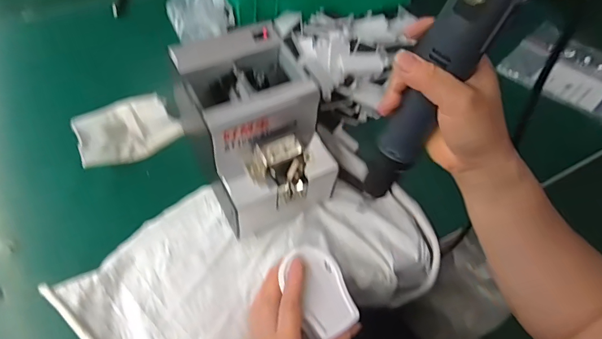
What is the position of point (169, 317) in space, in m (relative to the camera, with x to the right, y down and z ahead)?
(-0.137, 0.154, 0.433)

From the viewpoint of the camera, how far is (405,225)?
0.505m

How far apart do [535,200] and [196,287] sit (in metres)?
0.342

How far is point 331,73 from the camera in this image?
1.945 ft

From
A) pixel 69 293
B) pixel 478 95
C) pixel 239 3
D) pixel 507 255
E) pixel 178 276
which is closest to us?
pixel 478 95

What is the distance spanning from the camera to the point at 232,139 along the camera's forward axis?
16.44 inches

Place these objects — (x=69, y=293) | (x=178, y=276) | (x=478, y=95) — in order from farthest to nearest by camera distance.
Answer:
1. (x=178, y=276)
2. (x=69, y=293)
3. (x=478, y=95)

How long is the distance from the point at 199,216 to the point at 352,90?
0.276m

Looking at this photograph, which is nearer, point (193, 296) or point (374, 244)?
point (193, 296)

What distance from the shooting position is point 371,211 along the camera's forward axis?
51.0 centimetres

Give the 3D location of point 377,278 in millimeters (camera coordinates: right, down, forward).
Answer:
(88, 126, 479)

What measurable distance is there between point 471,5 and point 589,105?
1.525 ft

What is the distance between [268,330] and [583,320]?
27.4cm

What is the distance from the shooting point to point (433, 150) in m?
0.362

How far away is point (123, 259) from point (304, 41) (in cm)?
38.2

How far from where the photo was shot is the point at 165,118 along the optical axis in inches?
21.51

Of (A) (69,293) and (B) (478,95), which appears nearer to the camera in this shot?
(B) (478,95)

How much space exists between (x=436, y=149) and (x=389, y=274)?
18.5cm

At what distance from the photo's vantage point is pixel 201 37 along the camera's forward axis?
0.642 m

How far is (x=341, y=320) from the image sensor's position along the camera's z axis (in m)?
0.407

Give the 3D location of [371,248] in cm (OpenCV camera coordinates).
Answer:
(8.3, 9.3, 49.0)

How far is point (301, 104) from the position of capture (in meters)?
0.436

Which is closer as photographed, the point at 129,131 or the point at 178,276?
the point at 178,276
